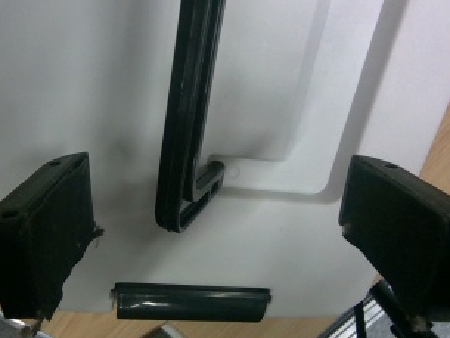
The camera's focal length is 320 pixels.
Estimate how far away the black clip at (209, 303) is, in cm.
14.7
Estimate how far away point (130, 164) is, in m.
0.12
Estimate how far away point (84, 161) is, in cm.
9.0
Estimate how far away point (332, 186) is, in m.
0.14
